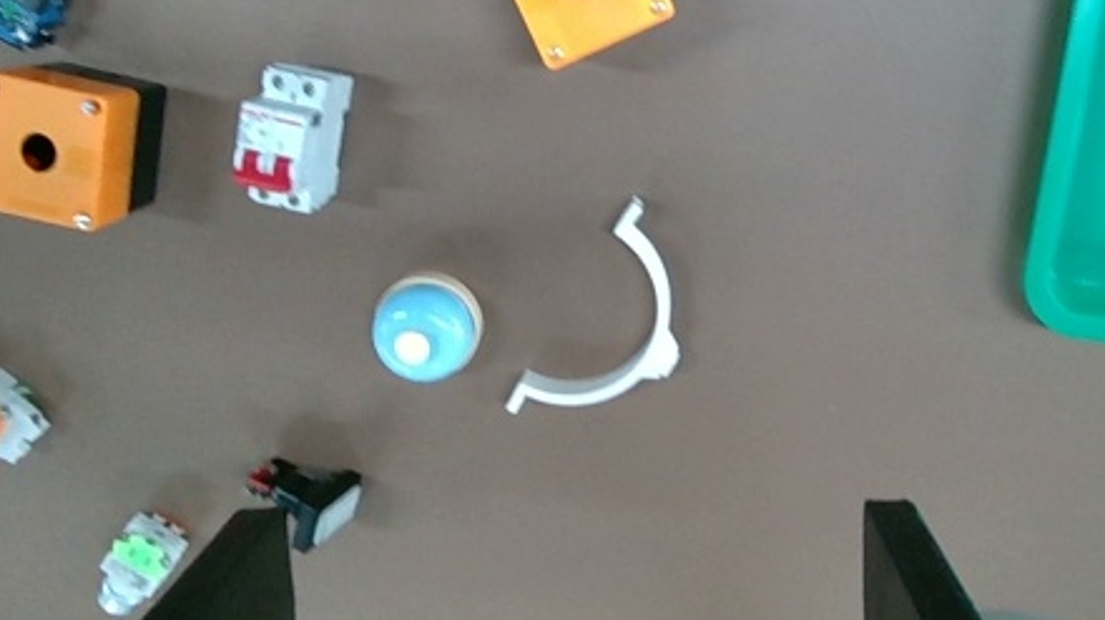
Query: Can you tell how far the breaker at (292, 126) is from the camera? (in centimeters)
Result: 51.7 cm
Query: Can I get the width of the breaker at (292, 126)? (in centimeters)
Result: 6.0 cm
